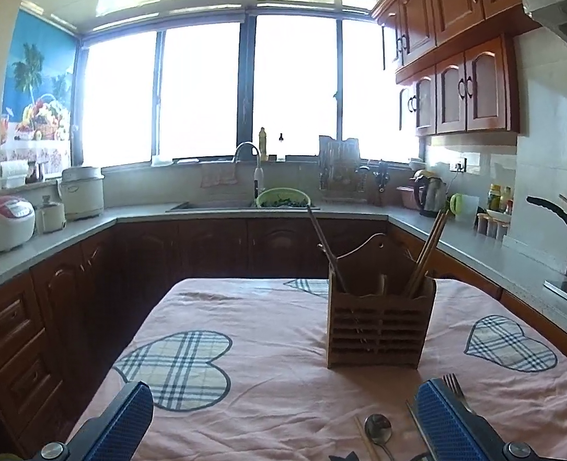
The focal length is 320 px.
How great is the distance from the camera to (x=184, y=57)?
1.97 meters

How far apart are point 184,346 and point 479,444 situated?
482mm

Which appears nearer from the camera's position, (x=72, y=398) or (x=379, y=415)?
(x=379, y=415)

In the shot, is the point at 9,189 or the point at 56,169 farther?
the point at 56,169

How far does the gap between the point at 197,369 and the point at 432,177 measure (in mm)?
1756

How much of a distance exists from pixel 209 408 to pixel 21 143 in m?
1.79

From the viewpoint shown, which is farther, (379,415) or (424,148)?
(424,148)

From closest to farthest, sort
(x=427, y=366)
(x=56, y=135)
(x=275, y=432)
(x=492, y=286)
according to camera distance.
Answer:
(x=275, y=432), (x=427, y=366), (x=492, y=286), (x=56, y=135)

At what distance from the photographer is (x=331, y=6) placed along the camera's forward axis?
6.137ft

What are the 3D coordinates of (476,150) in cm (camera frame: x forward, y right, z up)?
(158.3, 106.5, 48.0)

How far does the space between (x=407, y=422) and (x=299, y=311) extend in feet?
1.08

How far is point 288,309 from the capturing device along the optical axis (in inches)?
24.35

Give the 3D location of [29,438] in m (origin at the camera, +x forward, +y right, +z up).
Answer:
(0.614, -0.768, -0.580)

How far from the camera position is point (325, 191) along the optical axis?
196.8 cm

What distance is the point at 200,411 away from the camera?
12.94 inches

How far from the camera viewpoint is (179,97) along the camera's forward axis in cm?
201.4

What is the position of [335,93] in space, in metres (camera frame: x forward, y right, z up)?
(2.043, 0.338, 0.913)

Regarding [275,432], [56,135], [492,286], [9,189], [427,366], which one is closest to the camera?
[275,432]

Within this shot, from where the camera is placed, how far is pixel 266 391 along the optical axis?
37.4 centimetres

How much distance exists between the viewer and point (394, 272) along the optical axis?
0.43 meters

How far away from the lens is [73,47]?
1.70m

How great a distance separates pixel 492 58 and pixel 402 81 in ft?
3.10

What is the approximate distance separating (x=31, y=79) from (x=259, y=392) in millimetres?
2018
